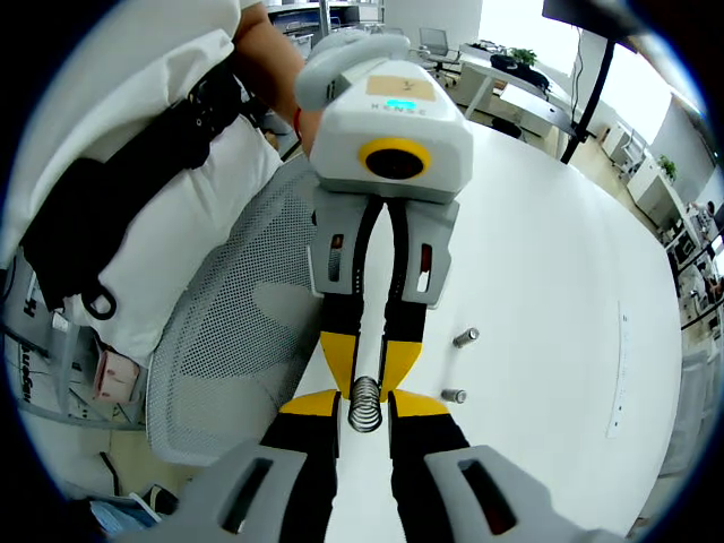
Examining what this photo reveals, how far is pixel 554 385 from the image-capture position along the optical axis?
0.257m

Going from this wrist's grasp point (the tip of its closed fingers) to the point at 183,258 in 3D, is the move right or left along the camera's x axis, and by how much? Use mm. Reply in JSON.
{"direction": "left", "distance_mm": 152}

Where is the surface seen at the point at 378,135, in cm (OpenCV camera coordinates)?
(0.4, -5.0, 7.1)

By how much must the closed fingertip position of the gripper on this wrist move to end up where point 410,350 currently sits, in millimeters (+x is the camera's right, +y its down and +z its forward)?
(22, -21, 10)

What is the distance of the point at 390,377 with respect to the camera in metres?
0.136

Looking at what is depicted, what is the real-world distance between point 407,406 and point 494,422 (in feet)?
0.869

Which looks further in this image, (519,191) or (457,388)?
(519,191)

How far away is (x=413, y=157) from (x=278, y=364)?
0.294 metres

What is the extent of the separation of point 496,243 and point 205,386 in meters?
0.465

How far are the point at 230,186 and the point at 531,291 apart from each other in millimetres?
431

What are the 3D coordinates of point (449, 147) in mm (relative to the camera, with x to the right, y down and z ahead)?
(30, -48, 72)

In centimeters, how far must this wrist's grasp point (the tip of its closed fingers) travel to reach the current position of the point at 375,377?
17.1

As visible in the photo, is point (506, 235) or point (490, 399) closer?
point (490, 399)

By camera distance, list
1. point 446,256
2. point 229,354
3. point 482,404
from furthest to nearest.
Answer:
point 482,404
point 229,354
point 446,256

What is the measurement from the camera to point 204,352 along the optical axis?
0.202m

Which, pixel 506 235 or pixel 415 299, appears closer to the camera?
pixel 415 299

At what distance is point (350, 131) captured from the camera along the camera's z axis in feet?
0.234

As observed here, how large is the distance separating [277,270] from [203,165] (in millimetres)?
166

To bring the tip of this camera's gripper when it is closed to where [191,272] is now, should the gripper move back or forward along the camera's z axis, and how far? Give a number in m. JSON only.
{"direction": "forward", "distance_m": 0.047}

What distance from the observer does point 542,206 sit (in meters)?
0.406

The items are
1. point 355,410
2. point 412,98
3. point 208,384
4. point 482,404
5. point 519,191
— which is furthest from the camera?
point 519,191

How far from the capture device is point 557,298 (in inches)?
12.49

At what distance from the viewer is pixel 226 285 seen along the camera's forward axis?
0.757 ft

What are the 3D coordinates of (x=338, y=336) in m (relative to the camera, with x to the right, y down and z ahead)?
(-0.016, 0.032, 0.136)

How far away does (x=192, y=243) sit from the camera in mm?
155

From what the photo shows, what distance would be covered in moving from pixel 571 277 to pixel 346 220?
1.480 ft

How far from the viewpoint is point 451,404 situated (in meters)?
0.265
